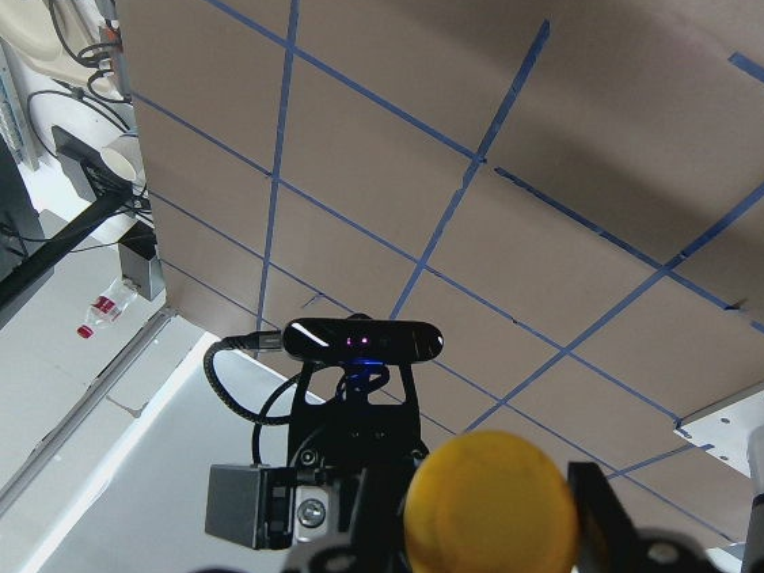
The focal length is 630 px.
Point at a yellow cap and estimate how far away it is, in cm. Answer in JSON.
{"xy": [490, 511], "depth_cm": 13.0}
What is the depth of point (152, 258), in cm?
138.5
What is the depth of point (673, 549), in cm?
11.2
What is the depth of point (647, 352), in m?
0.82
